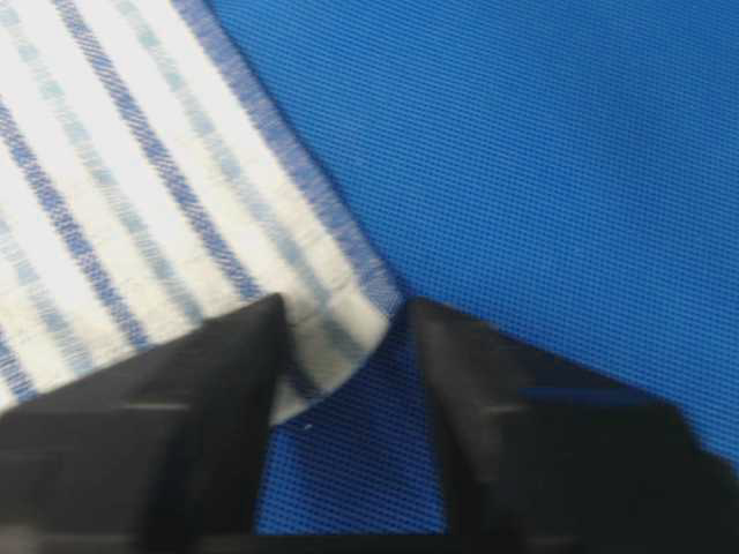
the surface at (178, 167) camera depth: 164 millimeters.
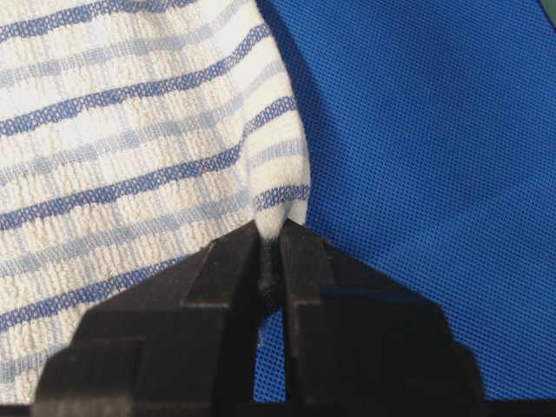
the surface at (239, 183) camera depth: 180 millimeters.
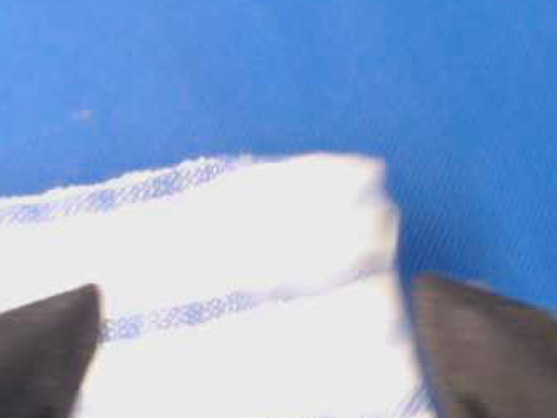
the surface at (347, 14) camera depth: 250 millimeters.
